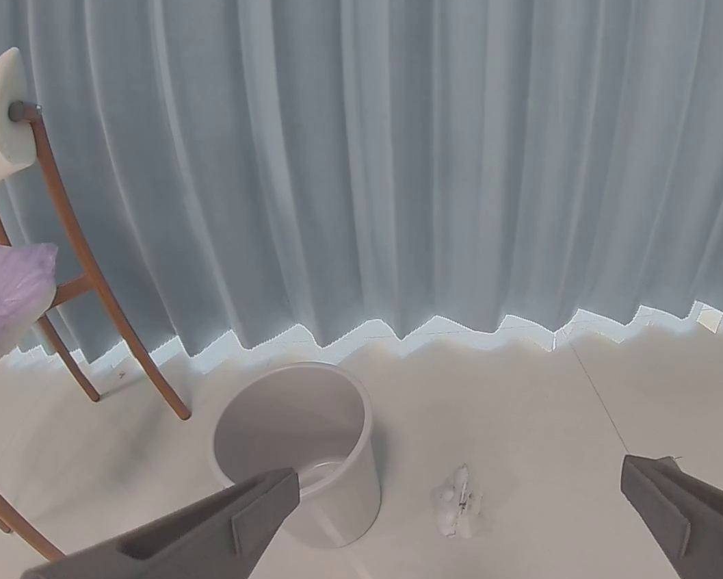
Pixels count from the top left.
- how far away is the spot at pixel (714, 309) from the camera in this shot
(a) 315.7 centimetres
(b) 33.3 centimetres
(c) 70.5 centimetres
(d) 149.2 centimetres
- c
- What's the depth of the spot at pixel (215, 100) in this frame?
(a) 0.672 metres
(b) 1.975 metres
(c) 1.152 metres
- a
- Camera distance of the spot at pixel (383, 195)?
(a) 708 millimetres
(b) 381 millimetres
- a
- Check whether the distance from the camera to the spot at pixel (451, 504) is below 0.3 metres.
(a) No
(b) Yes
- a
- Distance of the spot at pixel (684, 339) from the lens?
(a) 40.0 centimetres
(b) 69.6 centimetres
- b
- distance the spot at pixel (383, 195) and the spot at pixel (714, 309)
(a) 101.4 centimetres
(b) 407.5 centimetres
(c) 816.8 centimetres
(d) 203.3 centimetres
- a
